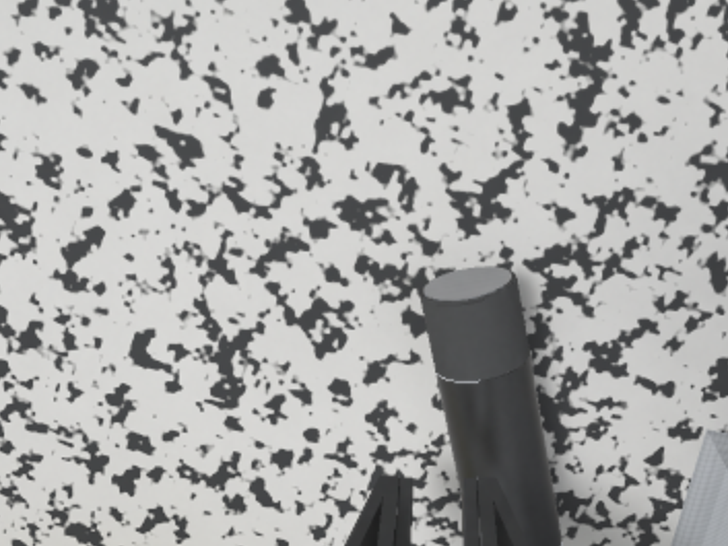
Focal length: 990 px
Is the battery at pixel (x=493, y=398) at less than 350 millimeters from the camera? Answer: Yes
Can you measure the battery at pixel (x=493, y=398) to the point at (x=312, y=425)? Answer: 34 millimeters
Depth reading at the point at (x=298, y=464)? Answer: About 162 millimeters.
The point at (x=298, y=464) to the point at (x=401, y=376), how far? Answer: Somewhere around 23 millimeters.
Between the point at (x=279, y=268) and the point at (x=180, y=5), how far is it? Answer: Approximately 40 millimeters.
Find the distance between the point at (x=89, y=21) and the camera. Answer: Its depth is about 142 millimeters.
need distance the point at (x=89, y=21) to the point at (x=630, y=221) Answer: 82 millimeters or so.
